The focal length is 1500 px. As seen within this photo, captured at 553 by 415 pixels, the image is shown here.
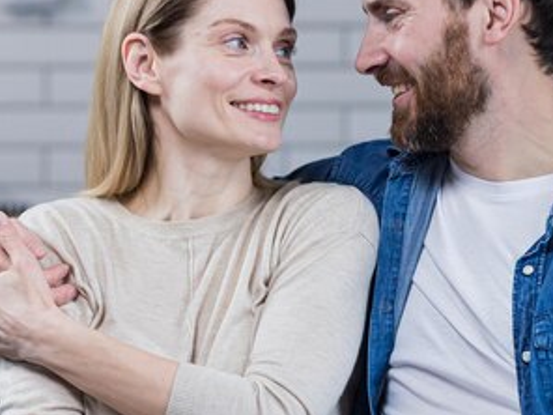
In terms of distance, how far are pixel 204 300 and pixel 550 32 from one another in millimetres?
579

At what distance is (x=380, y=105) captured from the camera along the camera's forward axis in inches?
171

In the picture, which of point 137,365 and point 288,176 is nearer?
point 137,365

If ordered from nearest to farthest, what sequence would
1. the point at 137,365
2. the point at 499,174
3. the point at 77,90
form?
1. the point at 137,365
2. the point at 499,174
3. the point at 77,90

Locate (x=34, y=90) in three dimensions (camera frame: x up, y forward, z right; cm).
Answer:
(34, 440, -70)

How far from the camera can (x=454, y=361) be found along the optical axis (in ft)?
5.66

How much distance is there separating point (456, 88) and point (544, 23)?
162mm

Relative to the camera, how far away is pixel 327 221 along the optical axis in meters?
1.72

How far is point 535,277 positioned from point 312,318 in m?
0.27

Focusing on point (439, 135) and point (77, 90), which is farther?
point (77, 90)

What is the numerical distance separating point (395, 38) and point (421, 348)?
397 mm

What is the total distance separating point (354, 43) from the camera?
14.2 feet

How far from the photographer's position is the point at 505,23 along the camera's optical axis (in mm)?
1883

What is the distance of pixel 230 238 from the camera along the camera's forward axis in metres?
1.75

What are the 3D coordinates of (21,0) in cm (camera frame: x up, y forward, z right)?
(58, 431, -72)

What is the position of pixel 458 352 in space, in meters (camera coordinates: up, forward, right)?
(-0.17, 1.74, 0.21)

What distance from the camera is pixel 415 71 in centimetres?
185

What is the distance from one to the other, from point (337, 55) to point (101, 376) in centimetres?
286

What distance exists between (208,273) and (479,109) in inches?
15.6

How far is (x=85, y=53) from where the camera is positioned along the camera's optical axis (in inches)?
173

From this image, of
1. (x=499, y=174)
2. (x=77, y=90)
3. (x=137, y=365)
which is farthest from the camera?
(x=77, y=90)

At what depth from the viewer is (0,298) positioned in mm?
1621
